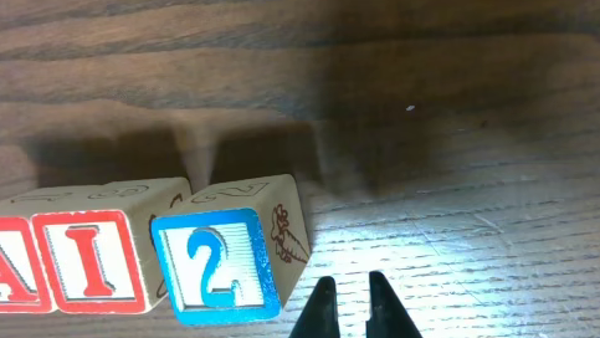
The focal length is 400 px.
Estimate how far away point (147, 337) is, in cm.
14.7
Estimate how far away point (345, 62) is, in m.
0.112
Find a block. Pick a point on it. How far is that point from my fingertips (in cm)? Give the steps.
Where the fingertips would meet: pixel (340, 311), depth ≈ 9.5 cm
Block: pixel (230, 235), depth ≈ 9.8 cm
Ahead = object depth − fingertip depth = 9.8 − 9.5 = 0.3 cm
Right of the fingertips ≈ -2.7 cm
Down from the fingertips ≈ -1.7 cm
Straight-line distance = √(ahead² + right² + down²) = √(0.3² + (-2.7)² + (-1.7)²) = 3.2 cm
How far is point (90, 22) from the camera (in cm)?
12.2
